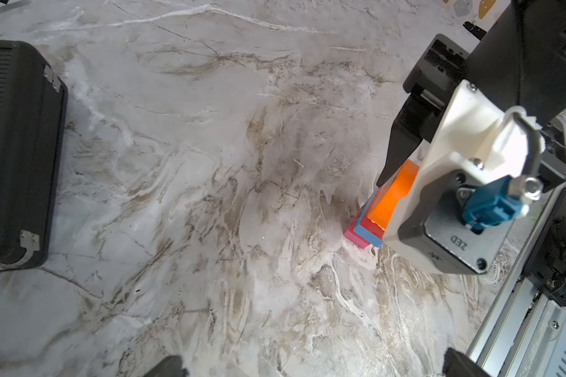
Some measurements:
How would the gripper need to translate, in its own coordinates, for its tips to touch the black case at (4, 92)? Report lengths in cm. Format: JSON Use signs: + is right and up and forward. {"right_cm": -28.4, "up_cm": 7.5, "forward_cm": 20.2}
